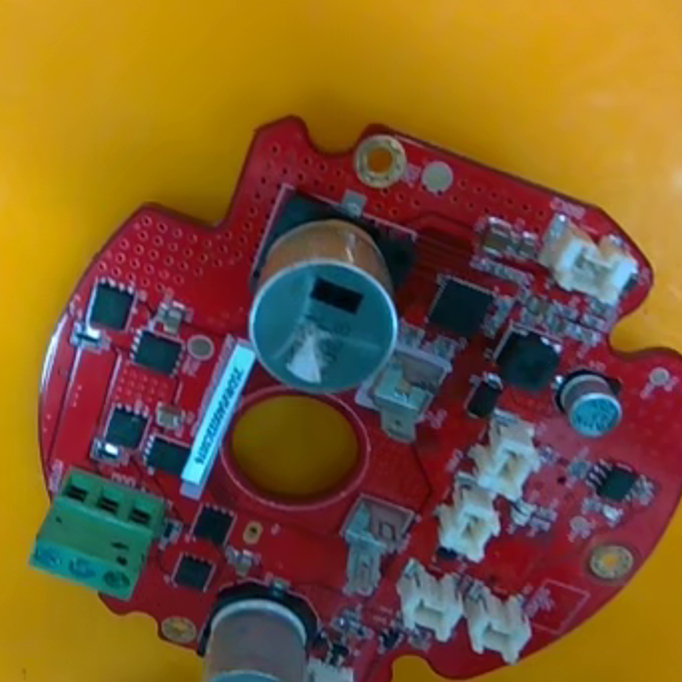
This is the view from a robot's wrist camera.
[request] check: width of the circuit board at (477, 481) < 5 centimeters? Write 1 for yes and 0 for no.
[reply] 0
